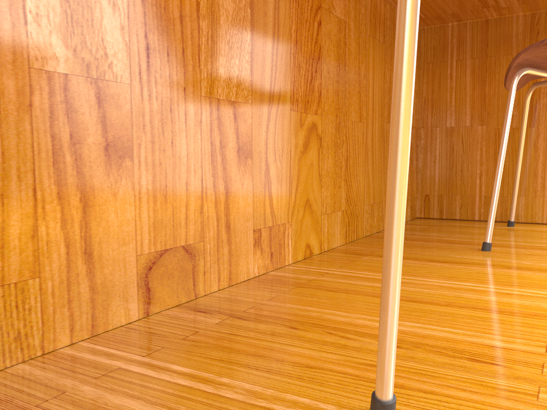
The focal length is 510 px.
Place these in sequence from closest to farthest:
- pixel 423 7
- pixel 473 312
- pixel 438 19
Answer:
pixel 473 312, pixel 423 7, pixel 438 19

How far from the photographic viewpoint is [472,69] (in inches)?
55.9

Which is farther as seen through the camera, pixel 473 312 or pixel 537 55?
pixel 537 55

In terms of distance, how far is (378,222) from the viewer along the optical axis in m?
1.24

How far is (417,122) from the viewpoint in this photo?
4.93ft

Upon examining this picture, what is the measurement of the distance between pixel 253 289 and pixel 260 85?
302 millimetres

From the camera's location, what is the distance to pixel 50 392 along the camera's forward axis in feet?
1.29

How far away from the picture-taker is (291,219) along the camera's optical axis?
86 cm

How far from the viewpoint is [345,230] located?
1068 millimetres

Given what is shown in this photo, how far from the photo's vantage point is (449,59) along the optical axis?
1.45m

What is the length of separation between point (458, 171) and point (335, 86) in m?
0.63

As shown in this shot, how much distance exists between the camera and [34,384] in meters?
0.41

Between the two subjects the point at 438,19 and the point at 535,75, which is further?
the point at 438,19

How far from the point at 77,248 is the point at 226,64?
1.07 feet

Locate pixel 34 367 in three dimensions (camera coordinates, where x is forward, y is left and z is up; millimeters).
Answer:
(441, 205, -140)

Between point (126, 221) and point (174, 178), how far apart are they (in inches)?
3.5

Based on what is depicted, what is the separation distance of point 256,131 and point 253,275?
215mm

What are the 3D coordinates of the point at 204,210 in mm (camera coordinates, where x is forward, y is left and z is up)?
(663, 89, -7)

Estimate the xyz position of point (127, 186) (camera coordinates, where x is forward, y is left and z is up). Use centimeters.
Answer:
(55, 16, 2)

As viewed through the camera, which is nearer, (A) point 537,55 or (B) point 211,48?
(B) point 211,48

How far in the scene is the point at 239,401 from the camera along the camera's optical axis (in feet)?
1.23

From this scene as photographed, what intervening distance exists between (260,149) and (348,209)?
0.36 m

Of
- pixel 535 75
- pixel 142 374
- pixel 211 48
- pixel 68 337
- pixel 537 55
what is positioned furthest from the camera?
pixel 535 75
